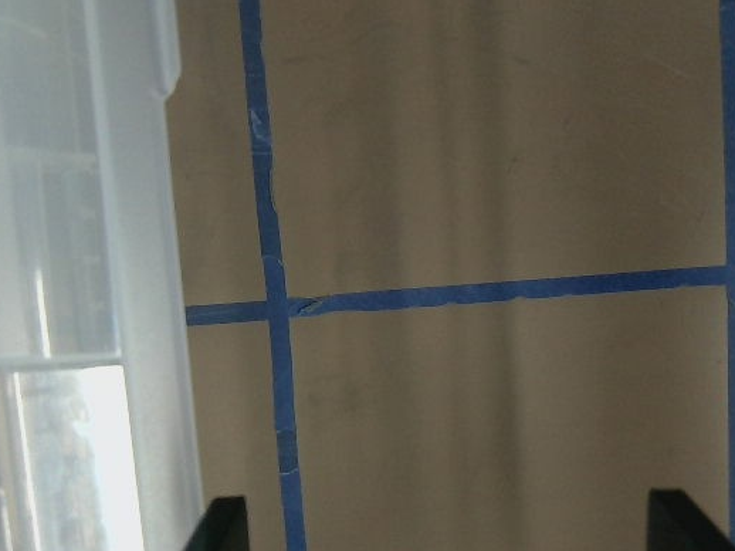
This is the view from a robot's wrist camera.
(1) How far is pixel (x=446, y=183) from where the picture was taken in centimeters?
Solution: Approximately 32.9 centimeters.
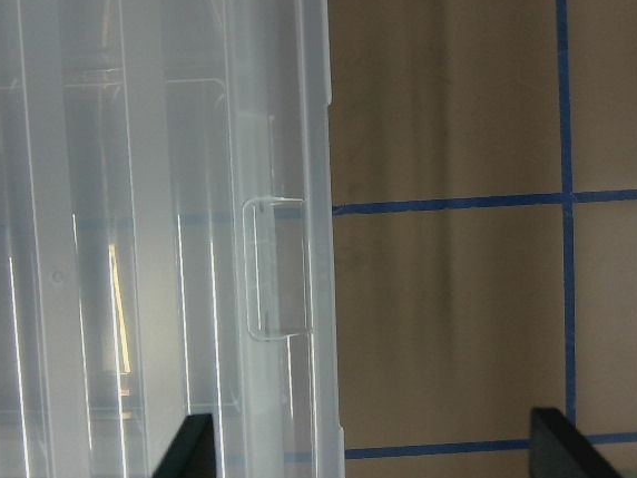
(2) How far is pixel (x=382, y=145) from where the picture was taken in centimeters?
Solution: Approximately 48.6 centimeters.
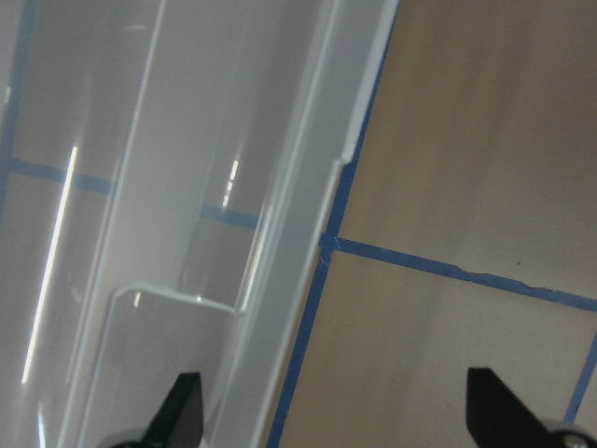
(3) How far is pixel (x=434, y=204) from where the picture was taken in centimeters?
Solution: Approximately 32.7 centimeters.
